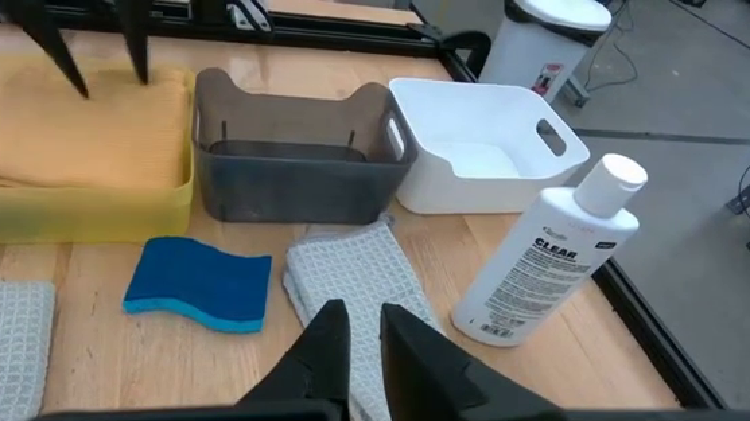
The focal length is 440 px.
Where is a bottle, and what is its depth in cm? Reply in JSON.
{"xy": [574, 226], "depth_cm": 26.7}
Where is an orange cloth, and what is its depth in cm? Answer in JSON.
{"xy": [42, 136], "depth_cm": 35.9}
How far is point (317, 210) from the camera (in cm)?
40.6
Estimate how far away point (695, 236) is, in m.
2.064
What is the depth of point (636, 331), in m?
0.402
